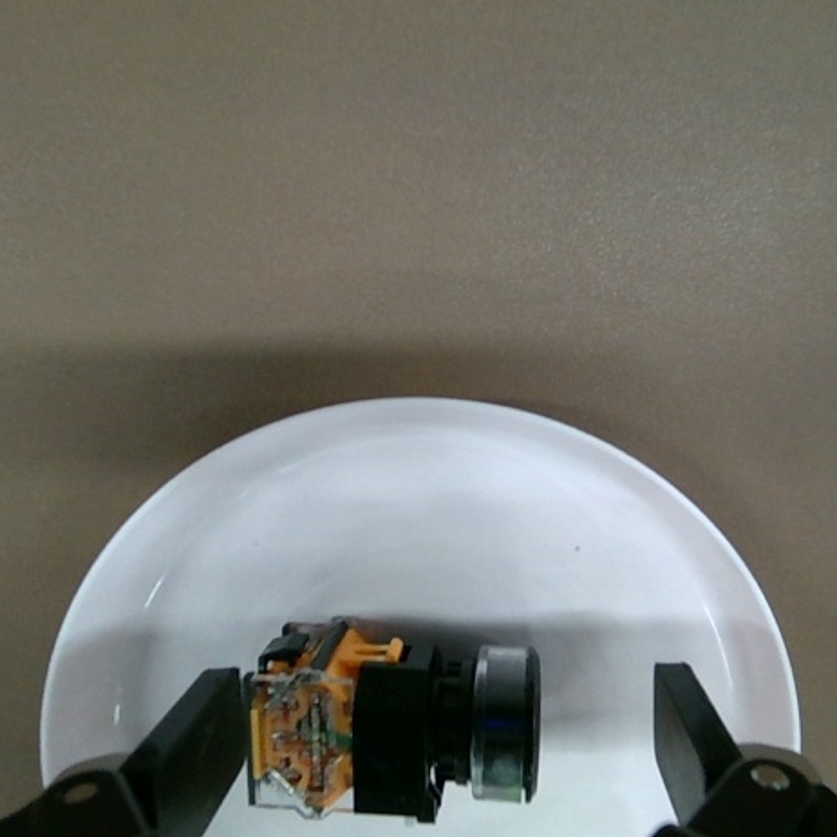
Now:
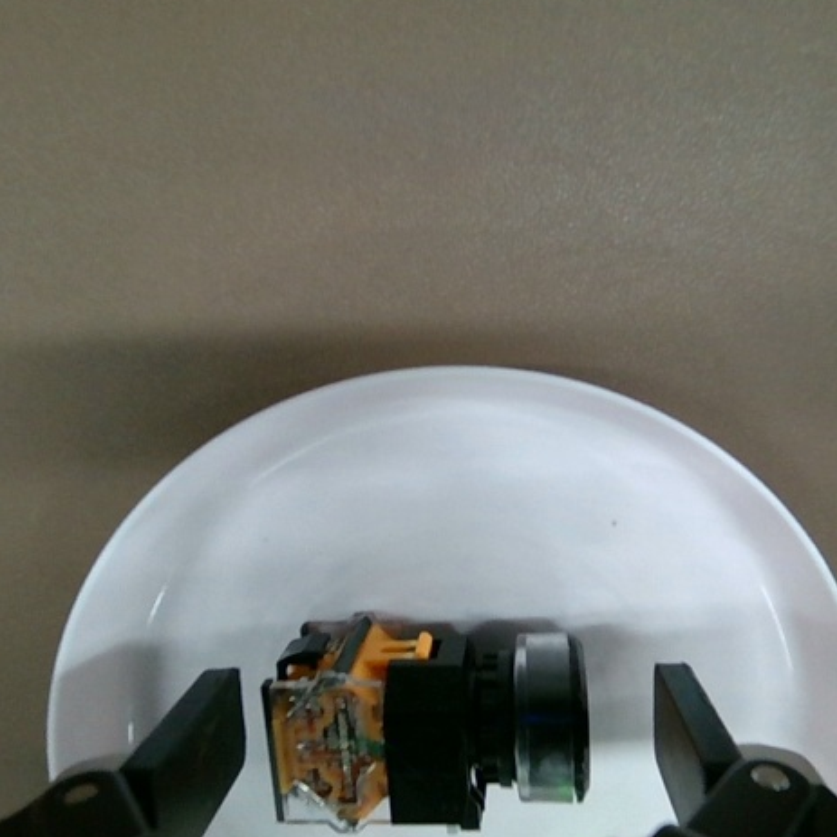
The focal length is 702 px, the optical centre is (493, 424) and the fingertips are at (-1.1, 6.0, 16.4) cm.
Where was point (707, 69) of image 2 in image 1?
[682, 145]
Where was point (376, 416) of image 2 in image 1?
[365, 438]
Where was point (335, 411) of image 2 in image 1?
[327, 431]
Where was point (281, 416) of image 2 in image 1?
[277, 434]
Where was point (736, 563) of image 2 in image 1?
[686, 592]
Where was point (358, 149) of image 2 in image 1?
[364, 195]
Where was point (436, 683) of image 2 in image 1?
[403, 685]
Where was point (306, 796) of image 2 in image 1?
[277, 783]
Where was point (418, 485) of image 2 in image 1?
[399, 502]
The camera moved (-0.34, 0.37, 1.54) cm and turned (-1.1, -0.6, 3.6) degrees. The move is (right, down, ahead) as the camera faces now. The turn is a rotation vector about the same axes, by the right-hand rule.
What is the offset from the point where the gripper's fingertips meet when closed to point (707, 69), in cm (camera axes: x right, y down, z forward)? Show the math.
Same point in image 1: (682, 145)
Lens distortion: small
Without the rotation = (682, 145) rotated by (1.1, 0.6, -3.6) degrees = (673, 117)
Parallax in y = 117 - 69 = 48 px
Pixels from centre = 117 - 424 = -307 px
Depth = (focal length * move down - pixels from centre * move ahead) / parallax = (702 * 0.37 - (-307) * 1.54) / 48 = (259.74 - (-472.78)) / 48 = 732.52 / 48 = 15.3 cm
Right of the camera = (x - centre x) * depth / focal length = (707 - 493) * 15.3 / 702 = 4.7 cm
Down from the camera = (y - centre y) * depth / focal length = (69 - 424) * 15.3 / 702 = -7.7 cm
From the fingertips = (right, down, depth) - fingertips = (4.7, -7.7, 15.3) - (-1.1, 6.0, 16.4) = (5.8, -13.7, -1.1) cm
Between the fingers? no
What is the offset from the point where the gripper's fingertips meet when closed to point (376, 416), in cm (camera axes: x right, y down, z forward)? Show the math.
Same point in image 1: (365, 438)
Lens distortion: small
Without the rotation = (365, 438) rotated by (1.1, 0.6, -3.6) degrees = (373, 432)
Parallax in y = 432 - 416 = 16 px
Pixels from centre = 432 - 424 = 8 px
Depth = (focal length * move down - pixels from centre * move ahead) / parallax = (702 * 0.37 - 8 * 1.54) / 16 = (259.74 - 12.32) / 16 = 247.42 / 16 = 15.5 cm
Right of the camera = (x - centre x) * depth / focal length = (376 - 493) * 15.5 / 702 = -2.6 cm
Down from the camera = (y - centre y) * depth / focal length = (416 - 424) * 15.5 / 702 = -0.2 cm
From the fingertips = (right, down, depth) - fingertips = (-2.6, -0.2, 15.5) - (-1.1, 6.0, 16.4) = (-1.5, -6.2, -0.9) cm
Between the fingers? no
